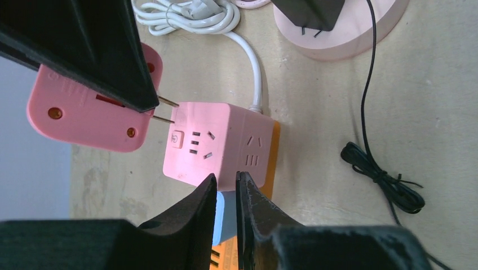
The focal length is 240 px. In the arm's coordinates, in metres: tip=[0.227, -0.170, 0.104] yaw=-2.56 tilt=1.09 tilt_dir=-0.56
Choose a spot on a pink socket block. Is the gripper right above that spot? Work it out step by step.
Pink socket block: pixel (97, 124)
Going straight down, the gripper lands at: (296, 171)
Offset right in the image ≈ -0.036 m
Offset up in the image ≈ 0.029 m
Image right, in the arm's axes = (cos(yaw), sin(yaw)) = (cos(-2.56), sin(-2.56)) = (-0.836, -0.549)
Image up, in the arm's axes = (-sin(yaw), cos(yaw)) = (0.549, -0.836)
Move = offset right × image right + offset up × image up = -0.036 × (-0.836, -0.549) + 0.029 × (0.549, -0.836) = (0.046, -0.004) m
Goal = tip + move = (0.227, -0.170) + (0.046, -0.004) = (0.273, -0.174) m
Distance to move = √(0.046² + (-0.004)²) = 0.046 m
Lined up (within 0.02 m)? 0.046 ≥ 0.02, so no
